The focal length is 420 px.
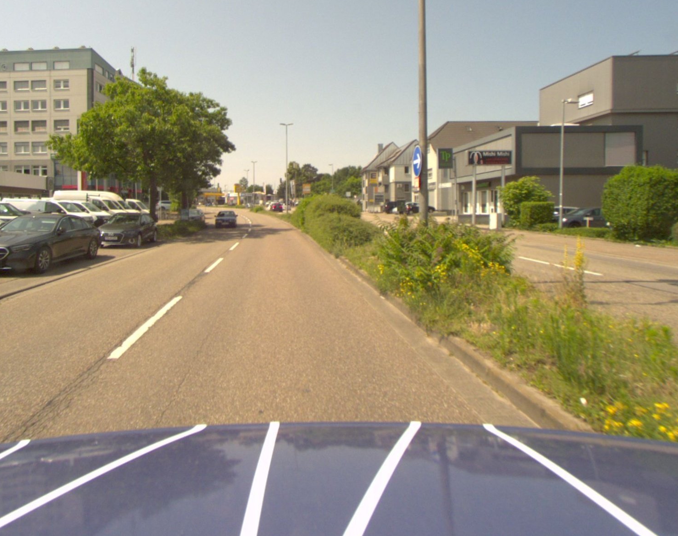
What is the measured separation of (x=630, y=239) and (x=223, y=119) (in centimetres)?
2193

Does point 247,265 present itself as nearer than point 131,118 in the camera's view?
Yes

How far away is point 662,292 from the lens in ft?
31.0

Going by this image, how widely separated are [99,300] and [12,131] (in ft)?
208

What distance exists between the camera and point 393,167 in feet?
242

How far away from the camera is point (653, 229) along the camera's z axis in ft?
57.2

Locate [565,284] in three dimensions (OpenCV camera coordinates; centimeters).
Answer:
(225, 12, 477)

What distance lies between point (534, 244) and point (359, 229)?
893cm

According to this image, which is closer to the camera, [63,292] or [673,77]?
[63,292]

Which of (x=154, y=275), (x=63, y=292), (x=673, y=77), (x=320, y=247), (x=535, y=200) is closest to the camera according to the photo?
(x=63, y=292)

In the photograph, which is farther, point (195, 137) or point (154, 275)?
point (195, 137)

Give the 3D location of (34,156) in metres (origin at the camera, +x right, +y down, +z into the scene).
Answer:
(-43.44, -15.46, 51.58)

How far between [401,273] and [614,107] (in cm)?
3870

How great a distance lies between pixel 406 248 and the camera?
723 cm

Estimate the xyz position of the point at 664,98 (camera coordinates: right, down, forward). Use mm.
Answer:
(26427, -14343, 37784)

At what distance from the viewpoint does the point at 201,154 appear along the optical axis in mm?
28957

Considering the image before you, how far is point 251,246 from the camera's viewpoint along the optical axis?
17731mm

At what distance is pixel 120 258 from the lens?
13.6m

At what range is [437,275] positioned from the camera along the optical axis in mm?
6763

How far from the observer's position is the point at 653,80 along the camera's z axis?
3742 centimetres

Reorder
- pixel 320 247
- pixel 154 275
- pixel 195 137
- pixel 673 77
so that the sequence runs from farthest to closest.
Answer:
pixel 673 77 → pixel 195 137 → pixel 320 247 → pixel 154 275

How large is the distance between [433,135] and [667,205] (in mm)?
40780

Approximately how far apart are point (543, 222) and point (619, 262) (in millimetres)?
10841
